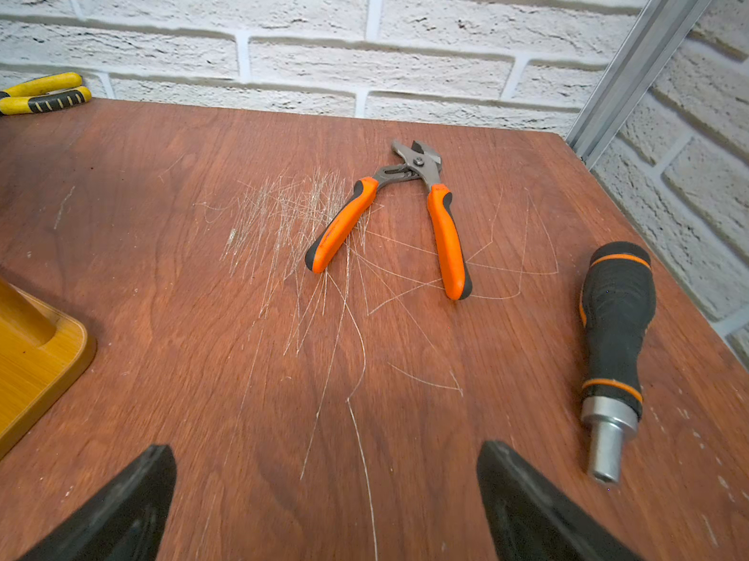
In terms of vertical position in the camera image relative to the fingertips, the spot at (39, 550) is further down.
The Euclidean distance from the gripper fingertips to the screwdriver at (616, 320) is 20.1 centimetres.
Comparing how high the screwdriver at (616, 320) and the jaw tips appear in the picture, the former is higher.
